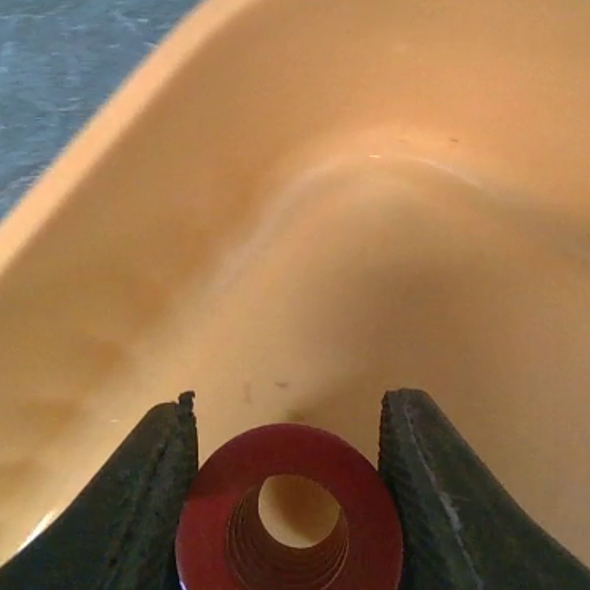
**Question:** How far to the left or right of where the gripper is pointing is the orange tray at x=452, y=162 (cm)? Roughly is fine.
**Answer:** Roughly 4 cm right for the orange tray at x=452, y=162.

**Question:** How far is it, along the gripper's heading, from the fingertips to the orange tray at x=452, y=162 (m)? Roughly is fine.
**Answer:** Roughly 0.07 m.

